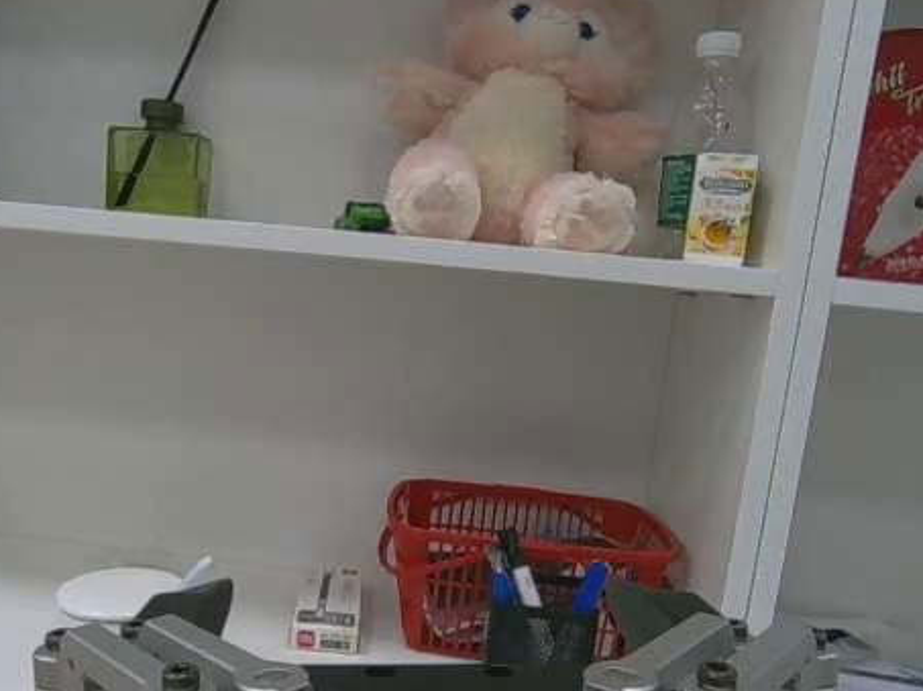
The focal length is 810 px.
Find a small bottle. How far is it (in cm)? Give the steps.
Pixel: (157, 164)
Edge pixels: (109, 153), (211, 159)
Size in pixels = sqrt((211 - 109)**2 + (159 - 153)**2) = 102 px
Physical size ~ 9.3 cm
Depth = focal length * physical size / size in pixels = 810 * 9.3 / 102 = 73.9 cm
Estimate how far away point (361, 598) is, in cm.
76.5
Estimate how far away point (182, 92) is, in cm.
76.6
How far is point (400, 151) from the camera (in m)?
0.756
